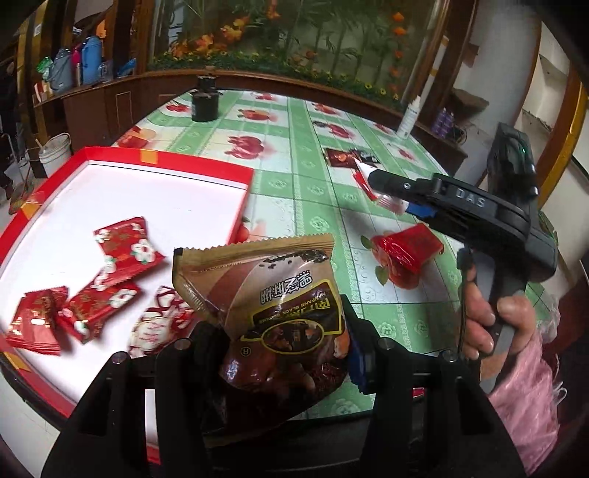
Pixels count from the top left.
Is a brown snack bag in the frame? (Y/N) Y.
